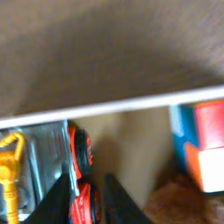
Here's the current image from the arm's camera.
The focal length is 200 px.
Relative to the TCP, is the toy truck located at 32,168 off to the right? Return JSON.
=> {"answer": false}
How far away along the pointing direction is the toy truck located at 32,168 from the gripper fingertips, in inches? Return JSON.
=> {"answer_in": 0.4}
